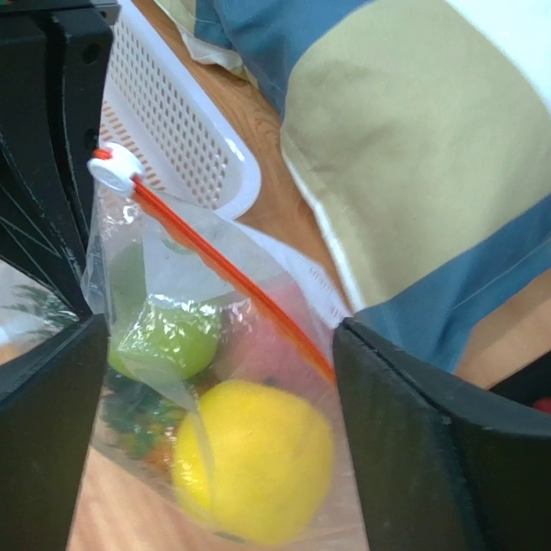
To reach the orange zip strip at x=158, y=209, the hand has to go left.
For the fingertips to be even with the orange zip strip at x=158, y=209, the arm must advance 3.8 cm.
